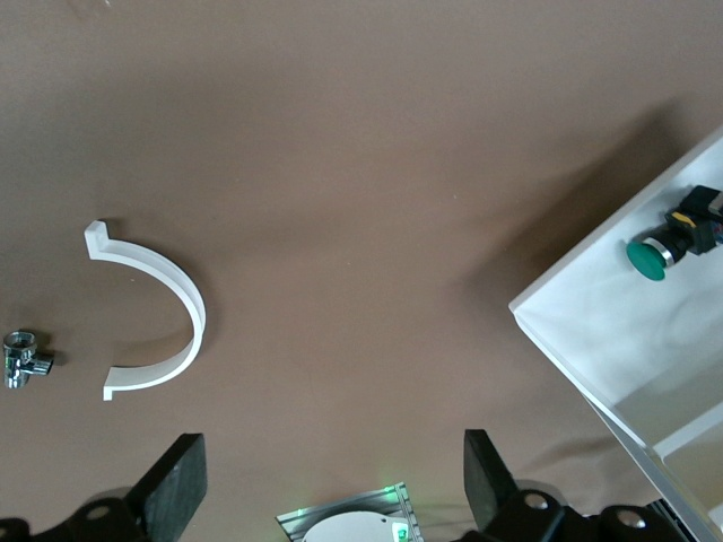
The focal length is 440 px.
What depth does the camera see the green cap at (649, 259) at? Measure in millimeters.

354

Is the surface at (166, 115) more in the foreground than the drawer at (633, 350)? (Y/N)

Y

the depth at the metal fitting at (23, 359)? Measure in millimeters.

410

Checking: how far is the surface at (273, 86) from my camera right now? Measure in millimeters.

331

What's the distance to the surface at (199, 390) from the camera position? Measure in millimeters.

481

How far does the camera sit from the surface at (183, 294)? Measure in millimeters.

390

